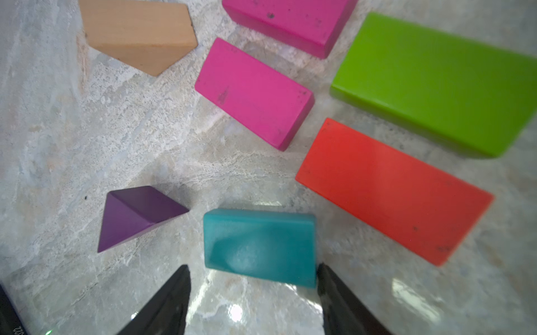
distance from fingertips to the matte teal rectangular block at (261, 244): 15 millimetres.
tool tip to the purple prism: 76 millimetres.
